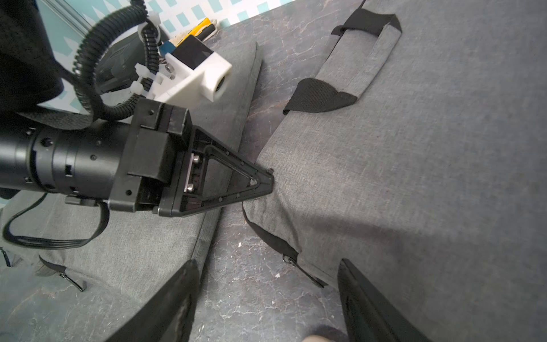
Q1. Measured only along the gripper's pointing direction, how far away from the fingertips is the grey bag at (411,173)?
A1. 0.067 m.

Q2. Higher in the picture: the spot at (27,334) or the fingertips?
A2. The fingertips are higher in the picture.

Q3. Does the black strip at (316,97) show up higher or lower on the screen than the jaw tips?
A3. In the shot, the black strip at (316,97) appears higher than the jaw tips.

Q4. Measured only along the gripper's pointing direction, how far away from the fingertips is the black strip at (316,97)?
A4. 0.155 m.

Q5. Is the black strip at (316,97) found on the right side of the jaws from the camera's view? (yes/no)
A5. Yes

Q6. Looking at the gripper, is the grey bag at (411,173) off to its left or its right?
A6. For the grey bag at (411,173), it's right.

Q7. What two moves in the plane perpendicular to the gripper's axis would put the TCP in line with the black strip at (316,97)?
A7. It's 0.049 m to the right and 0.058 m up.

